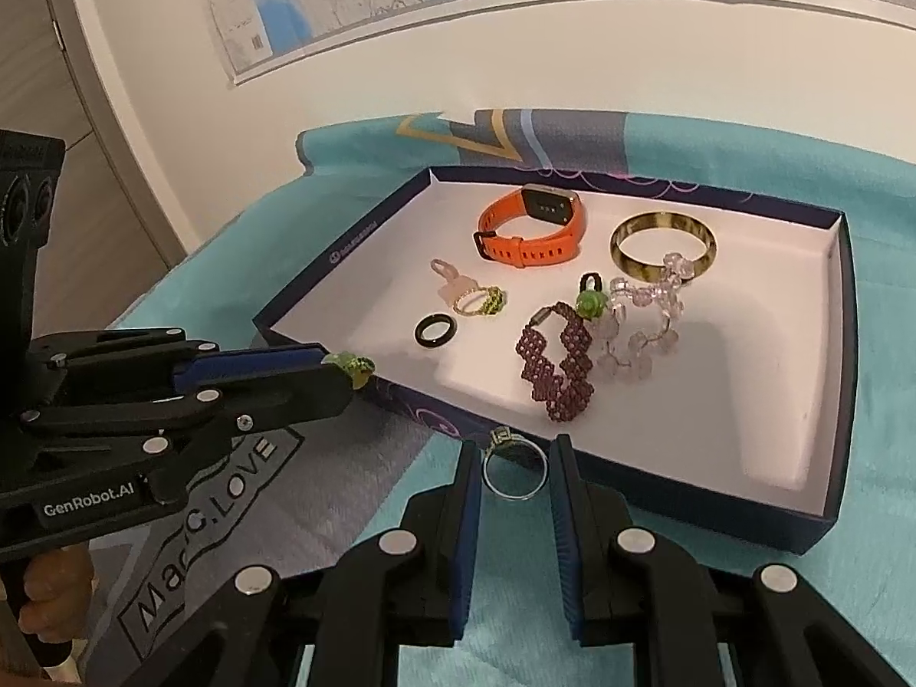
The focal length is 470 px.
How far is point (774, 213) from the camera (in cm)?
23.5
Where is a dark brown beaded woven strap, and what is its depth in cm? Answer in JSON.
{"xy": [566, 390], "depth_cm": 20.2}
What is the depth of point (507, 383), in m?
0.217
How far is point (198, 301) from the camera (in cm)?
35.0
